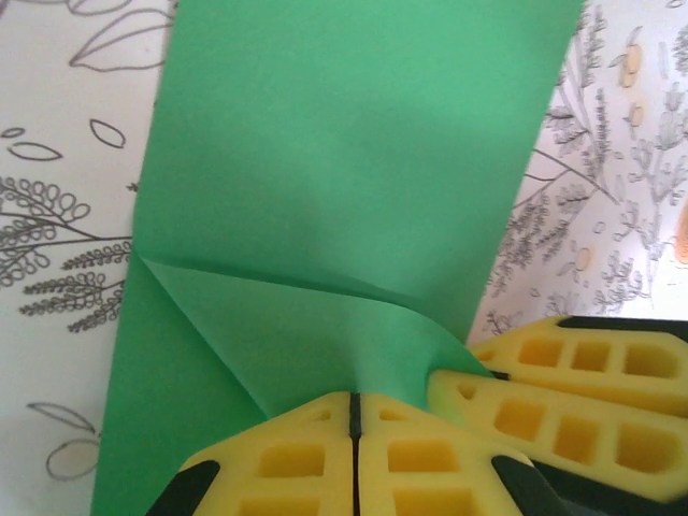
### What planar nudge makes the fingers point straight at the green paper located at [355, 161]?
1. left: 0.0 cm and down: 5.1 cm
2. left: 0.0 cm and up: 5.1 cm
2

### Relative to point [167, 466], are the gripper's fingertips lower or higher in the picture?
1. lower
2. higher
2

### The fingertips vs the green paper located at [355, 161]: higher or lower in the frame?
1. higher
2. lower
2

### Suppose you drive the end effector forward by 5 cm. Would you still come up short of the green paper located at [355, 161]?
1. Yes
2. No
2

